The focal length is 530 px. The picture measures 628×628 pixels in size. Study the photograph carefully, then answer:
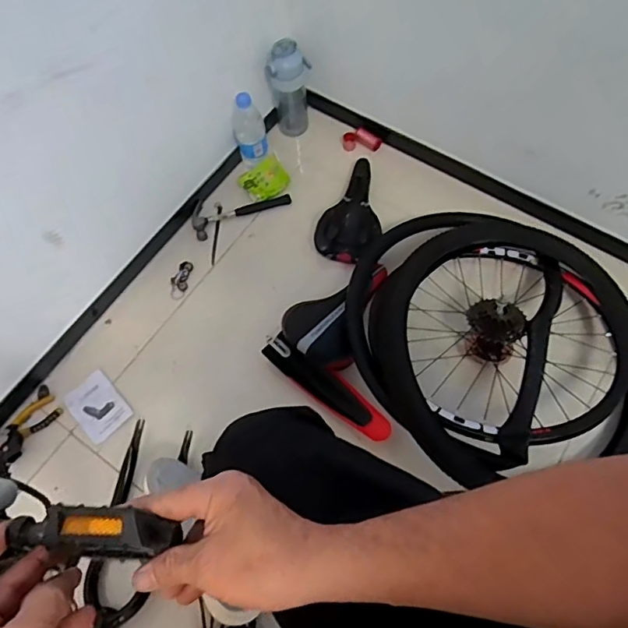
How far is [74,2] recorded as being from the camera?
2.648 ft

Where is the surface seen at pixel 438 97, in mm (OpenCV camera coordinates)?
(313, -546, 1330)

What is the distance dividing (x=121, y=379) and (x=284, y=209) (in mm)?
507

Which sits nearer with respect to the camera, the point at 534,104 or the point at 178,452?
the point at 178,452

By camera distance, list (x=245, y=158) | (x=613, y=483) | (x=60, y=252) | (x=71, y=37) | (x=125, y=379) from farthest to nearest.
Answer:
(x=245, y=158) → (x=125, y=379) → (x=60, y=252) → (x=71, y=37) → (x=613, y=483)

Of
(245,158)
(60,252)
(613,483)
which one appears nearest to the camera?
(613,483)

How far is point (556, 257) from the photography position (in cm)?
102.8

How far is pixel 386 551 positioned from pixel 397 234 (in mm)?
851

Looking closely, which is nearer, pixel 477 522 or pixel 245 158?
pixel 477 522

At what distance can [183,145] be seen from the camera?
1106mm

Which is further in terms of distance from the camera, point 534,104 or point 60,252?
point 534,104

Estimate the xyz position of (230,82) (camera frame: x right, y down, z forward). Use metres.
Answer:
(-0.176, -0.488, 1.112)

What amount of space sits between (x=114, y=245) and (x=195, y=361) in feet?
0.911

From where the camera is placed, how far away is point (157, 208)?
110.5 centimetres

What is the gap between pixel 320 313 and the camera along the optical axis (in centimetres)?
101.5

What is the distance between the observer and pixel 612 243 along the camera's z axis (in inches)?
42.63

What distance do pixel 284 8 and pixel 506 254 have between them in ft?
2.196

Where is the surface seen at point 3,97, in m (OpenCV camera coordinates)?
(-0.448, -0.313, 0.763)

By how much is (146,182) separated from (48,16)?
334mm

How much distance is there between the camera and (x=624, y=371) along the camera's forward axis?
0.908 metres

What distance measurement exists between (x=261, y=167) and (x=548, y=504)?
1.057 metres

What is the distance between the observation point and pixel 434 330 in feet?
3.401

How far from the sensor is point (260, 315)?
1.098 m
